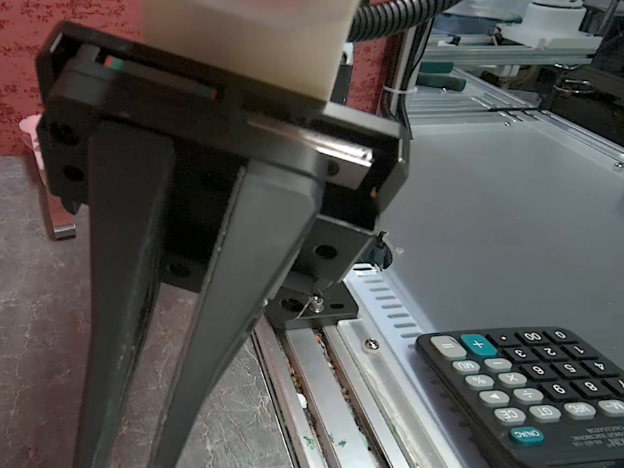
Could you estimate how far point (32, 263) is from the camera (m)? 0.375m
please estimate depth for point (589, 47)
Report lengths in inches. 49.0in
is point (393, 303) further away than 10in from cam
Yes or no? Yes
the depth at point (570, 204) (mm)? 614mm
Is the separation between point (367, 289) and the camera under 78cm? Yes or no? Yes
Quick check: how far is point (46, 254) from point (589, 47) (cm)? 123.5cm
